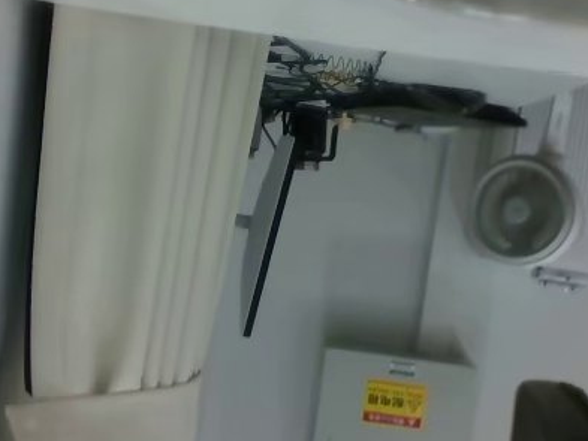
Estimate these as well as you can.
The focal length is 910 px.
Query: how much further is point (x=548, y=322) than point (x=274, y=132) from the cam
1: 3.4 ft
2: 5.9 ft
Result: 1
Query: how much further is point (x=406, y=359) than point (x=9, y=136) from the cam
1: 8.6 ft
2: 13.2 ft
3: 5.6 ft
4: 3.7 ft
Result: 1
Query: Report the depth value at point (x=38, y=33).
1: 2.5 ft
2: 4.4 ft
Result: 1
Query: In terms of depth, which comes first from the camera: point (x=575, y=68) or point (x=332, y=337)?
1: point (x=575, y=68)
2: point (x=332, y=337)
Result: 1
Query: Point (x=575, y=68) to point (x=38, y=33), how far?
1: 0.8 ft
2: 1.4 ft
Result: 2
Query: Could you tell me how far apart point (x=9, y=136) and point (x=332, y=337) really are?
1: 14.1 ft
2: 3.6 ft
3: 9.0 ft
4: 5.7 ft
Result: 3
